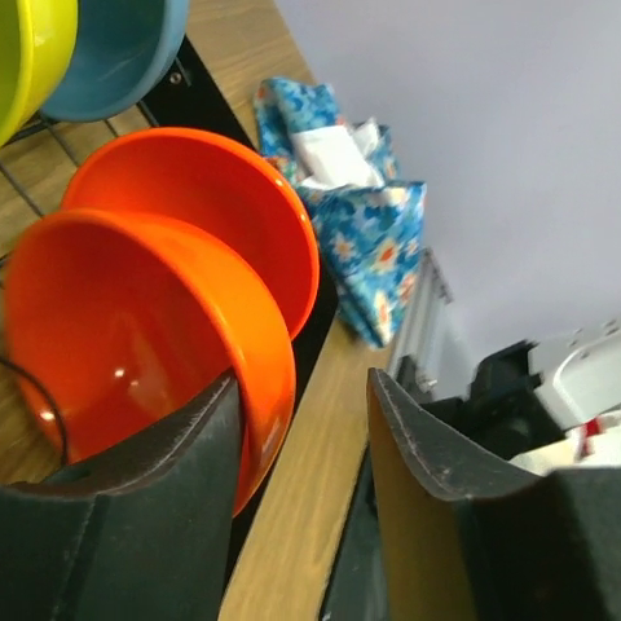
Query: is the gripper right of the floral cloth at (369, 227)
A) Yes B) No
Result: B
Query: what sideways move puts the gripper in line with the orange bowl at (133, 309)?
A) left: 6 cm B) right: 6 cm
Result: A
Query: Am I to the right of the blue bowl at (127, 44), meaning I should slide left?
A) Yes B) No
Result: A
